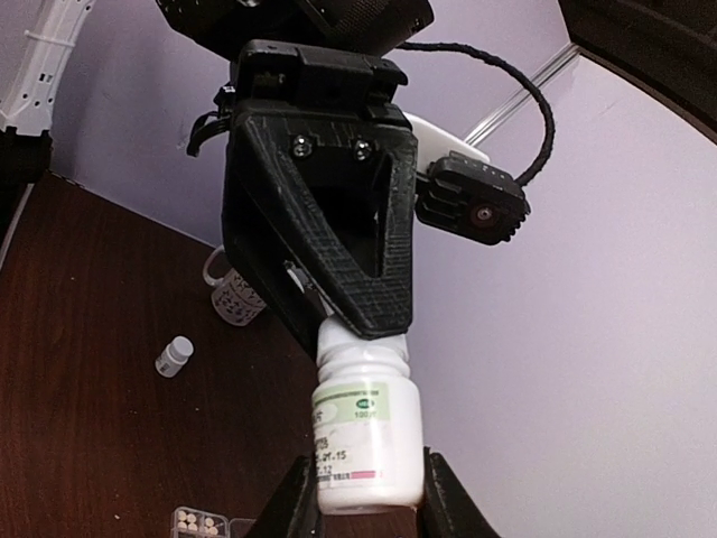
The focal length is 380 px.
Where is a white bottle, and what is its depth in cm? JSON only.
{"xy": [366, 400], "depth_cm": 8.5}
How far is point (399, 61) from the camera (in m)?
0.663
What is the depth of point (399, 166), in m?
0.126
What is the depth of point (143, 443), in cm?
35.2
